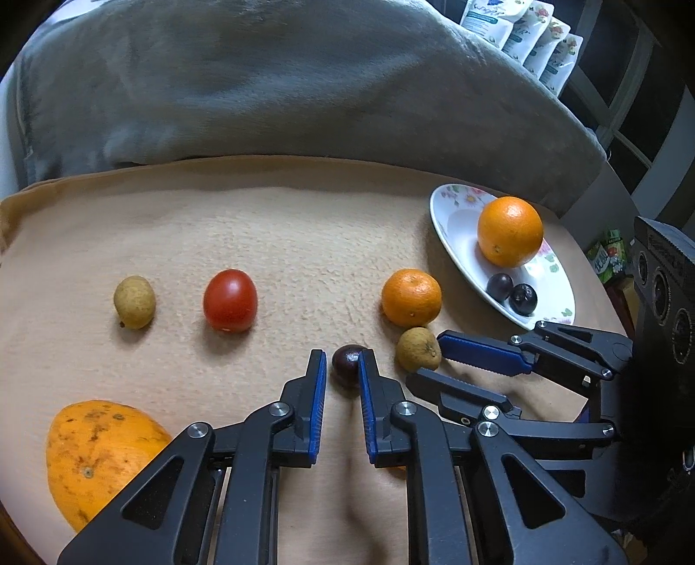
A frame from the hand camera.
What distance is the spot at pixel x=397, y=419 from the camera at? 7.4 cm
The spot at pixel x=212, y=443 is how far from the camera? 6.2 cm
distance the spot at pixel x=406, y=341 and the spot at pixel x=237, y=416 9.6 cm
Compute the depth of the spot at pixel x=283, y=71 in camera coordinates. 14.7 cm
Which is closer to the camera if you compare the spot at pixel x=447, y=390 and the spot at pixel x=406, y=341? the spot at pixel x=447, y=390
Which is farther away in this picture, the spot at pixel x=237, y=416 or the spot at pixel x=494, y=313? the spot at pixel x=494, y=313
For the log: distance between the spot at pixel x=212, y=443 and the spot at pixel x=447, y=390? 10.2 cm
